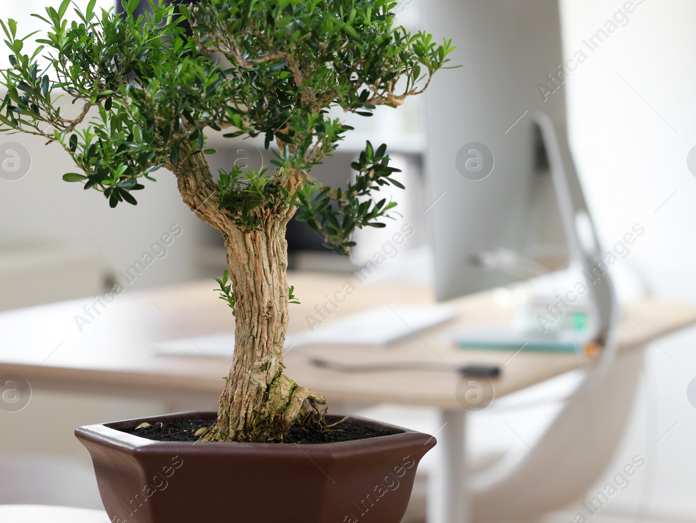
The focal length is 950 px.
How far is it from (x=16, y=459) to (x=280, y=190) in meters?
1.47

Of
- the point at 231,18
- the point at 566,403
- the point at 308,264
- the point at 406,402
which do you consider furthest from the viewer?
the point at 308,264

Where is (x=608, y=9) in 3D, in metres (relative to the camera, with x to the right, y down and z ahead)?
(0.90, -0.86, 3.25)

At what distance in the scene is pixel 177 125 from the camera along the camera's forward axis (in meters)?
0.65

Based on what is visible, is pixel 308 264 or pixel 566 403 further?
pixel 308 264

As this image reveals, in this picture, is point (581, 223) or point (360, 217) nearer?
point (360, 217)

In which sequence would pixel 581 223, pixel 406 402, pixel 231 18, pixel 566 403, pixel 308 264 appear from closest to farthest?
pixel 231 18
pixel 406 402
pixel 581 223
pixel 566 403
pixel 308 264

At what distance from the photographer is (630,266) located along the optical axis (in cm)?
305

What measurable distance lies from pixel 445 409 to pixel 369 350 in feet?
1.11

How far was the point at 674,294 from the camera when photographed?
3.20m

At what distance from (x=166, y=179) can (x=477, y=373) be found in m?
2.59

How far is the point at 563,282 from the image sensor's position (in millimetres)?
2910

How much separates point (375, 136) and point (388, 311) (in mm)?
1735

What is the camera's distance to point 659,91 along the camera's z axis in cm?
318

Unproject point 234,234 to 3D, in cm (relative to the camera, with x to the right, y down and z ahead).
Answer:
(-9, -2, 72)

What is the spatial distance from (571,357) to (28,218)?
82.4 inches

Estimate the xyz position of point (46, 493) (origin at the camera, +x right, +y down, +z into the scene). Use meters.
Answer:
(-0.54, 0.42, 1.70)

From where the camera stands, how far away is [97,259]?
340 centimetres

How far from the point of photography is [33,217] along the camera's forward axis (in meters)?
3.24

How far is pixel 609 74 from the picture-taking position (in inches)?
128

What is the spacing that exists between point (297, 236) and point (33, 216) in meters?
1.15

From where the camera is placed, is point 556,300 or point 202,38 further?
point 556,300

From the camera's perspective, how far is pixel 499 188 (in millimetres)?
1658
